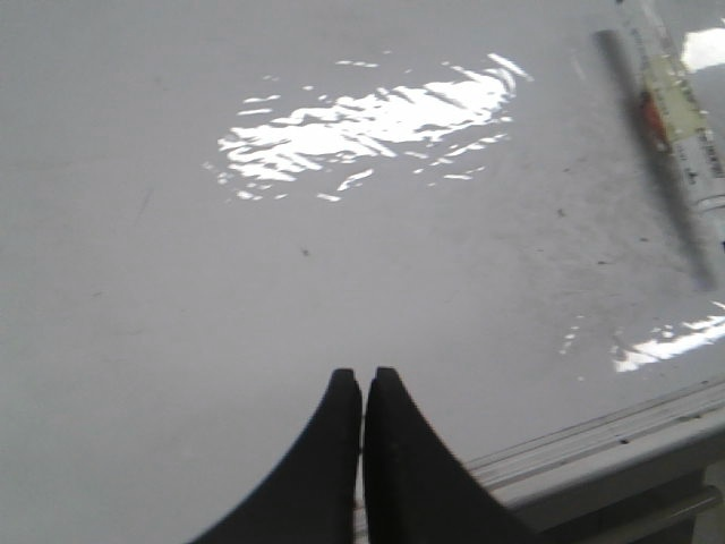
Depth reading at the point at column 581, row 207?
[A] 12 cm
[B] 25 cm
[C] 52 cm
B
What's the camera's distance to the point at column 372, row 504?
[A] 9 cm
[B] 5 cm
A
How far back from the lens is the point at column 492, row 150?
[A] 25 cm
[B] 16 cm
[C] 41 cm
A
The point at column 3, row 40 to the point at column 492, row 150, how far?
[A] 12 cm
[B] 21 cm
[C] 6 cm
B
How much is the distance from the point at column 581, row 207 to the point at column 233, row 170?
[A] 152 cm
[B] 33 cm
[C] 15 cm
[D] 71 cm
C
